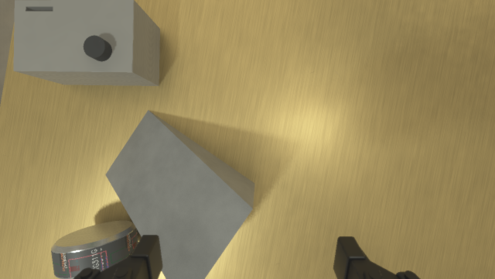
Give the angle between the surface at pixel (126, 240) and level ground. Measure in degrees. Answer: 76 deg
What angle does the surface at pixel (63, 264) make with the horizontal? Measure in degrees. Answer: 13 deg
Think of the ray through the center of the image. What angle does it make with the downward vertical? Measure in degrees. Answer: 3 deg
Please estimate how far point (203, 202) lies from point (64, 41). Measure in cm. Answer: 23 centimetres
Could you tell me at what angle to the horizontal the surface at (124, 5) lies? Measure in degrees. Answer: 0 deg
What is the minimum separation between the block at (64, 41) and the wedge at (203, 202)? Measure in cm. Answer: 3 centimetres
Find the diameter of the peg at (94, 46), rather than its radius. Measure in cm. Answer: 2 centimetres
